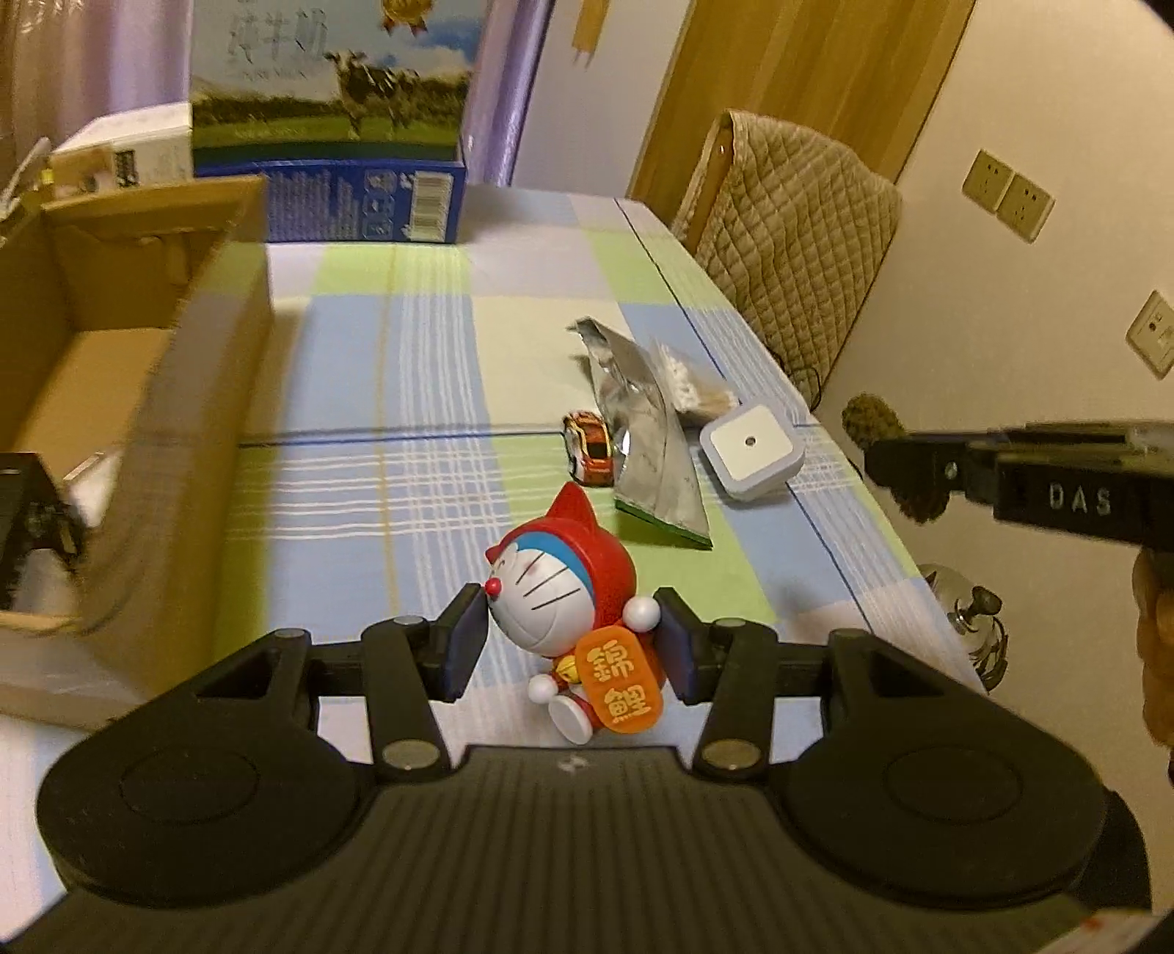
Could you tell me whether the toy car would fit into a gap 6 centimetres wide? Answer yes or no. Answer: Yes.
